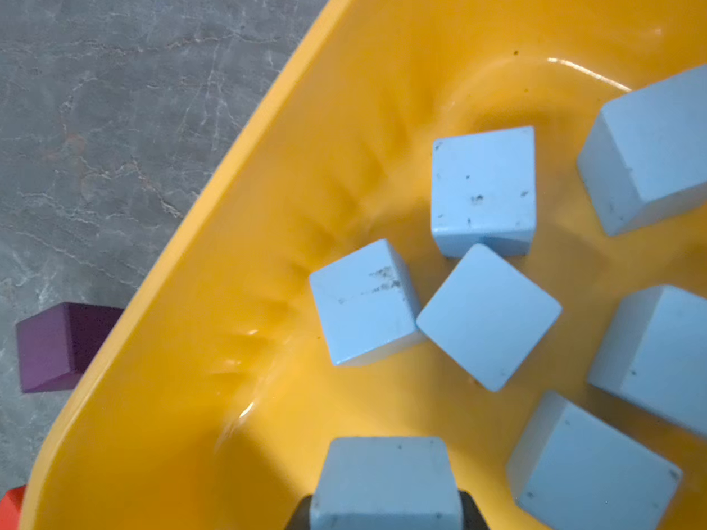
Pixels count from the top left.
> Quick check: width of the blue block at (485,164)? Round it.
0.03 m
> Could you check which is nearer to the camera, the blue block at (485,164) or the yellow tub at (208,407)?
the blue block
